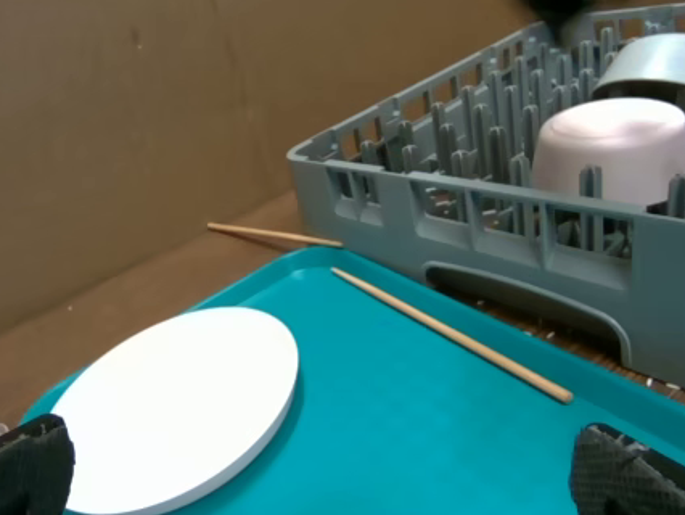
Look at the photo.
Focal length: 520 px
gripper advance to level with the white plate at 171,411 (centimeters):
21
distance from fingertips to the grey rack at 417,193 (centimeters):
32
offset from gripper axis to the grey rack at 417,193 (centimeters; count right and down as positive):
7, 6
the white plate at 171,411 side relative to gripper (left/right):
left
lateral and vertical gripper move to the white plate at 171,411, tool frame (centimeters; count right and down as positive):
-11, 18
